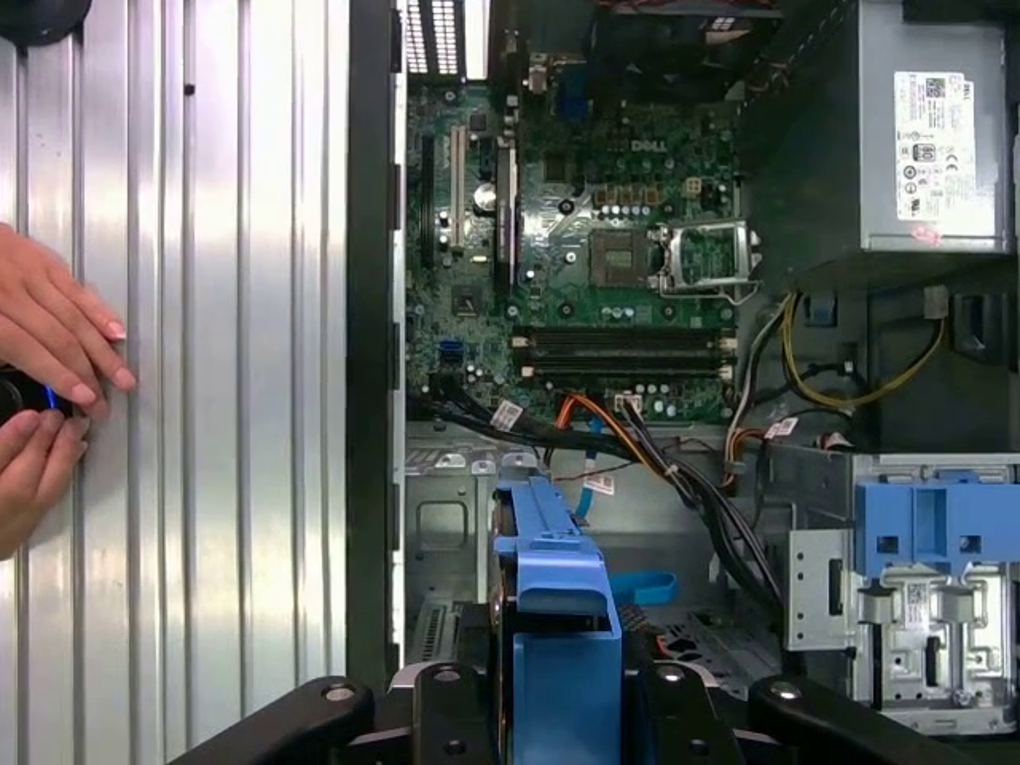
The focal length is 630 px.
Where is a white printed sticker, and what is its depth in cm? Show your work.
Pixel: (936, 155)
Edge pixels: (935, 71), (937, 221)
Size in pixels = sqrt((937 - 935)**2 + (221 - 71)**2) = 150 px
True size ~ 7.8 cm
Distance from the camera = focal length * true size / size in pixels = 630 * 7.8 / 150 = 32.8 cm
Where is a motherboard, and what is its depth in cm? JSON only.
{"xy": [579, 247], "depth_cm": 46.0}
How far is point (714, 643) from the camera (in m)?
0.427
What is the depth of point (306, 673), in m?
0.464
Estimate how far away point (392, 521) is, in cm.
30.0
